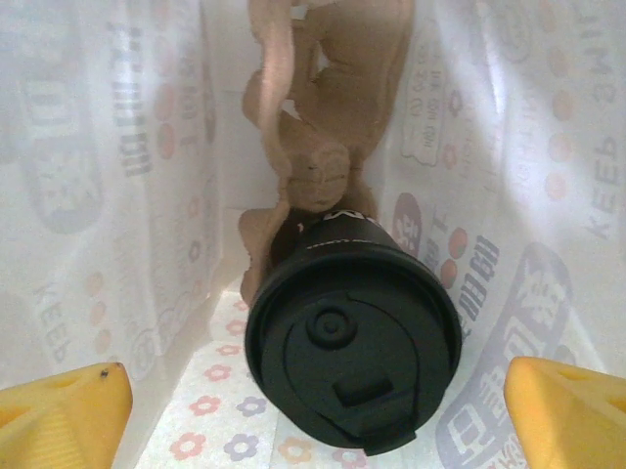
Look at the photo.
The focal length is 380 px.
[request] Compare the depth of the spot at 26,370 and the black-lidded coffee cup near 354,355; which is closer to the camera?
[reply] The spot at 26,370, I think.
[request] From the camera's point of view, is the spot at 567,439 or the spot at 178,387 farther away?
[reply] The more distant is the spot at 178,387.
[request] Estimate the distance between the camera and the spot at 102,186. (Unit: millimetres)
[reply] Maybe 121 mm.
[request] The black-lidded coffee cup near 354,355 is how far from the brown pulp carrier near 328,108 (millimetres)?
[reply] It's about 147 mm.
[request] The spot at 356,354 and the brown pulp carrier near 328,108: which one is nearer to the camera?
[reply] The spot at 356,354 is closer.
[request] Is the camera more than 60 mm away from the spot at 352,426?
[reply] Yes
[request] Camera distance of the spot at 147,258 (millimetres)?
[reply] It's 155 mm away.
